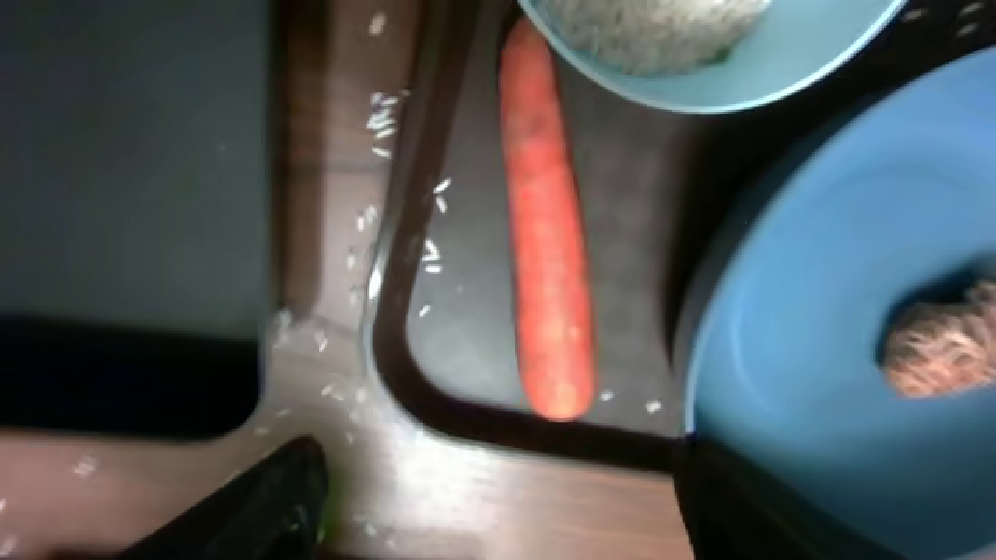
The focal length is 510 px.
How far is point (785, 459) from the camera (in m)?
0.227
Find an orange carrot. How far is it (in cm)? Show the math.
Location: (554, 339)
Endpoints: (511, 222), (580, 217)
Span in the image = sqrt((580 - 511)^2 + (222 - 217)^2) = 69 px
Real span ≈ 2.3 cm
Depth = focal length * real span / span in the image = 510 * 2.3 / 69 = 17.0 cm
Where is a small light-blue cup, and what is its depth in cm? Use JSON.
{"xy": [811, 33], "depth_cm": 14.3}
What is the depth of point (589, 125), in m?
0.177
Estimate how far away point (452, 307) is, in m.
0.195
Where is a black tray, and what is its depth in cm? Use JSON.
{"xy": [665, 165], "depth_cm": 18.5}
